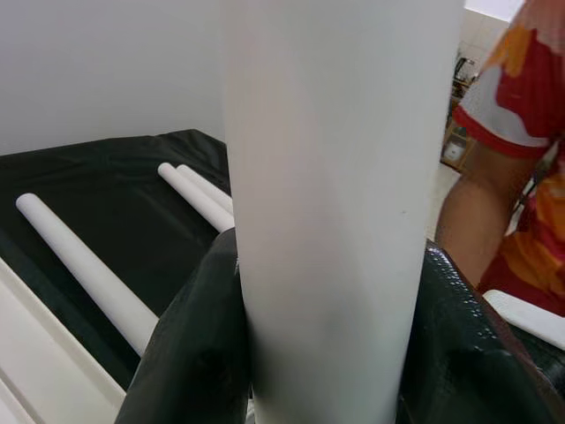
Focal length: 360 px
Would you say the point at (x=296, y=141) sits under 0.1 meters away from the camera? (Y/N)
Y.
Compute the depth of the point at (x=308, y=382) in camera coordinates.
6.1 centimeters.
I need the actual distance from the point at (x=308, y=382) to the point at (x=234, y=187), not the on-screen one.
3.5 centimeters.
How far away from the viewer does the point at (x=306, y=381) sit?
6.1 centimeters.
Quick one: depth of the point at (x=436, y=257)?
7.1 centimeters.
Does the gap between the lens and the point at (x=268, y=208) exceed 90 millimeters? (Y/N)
N.
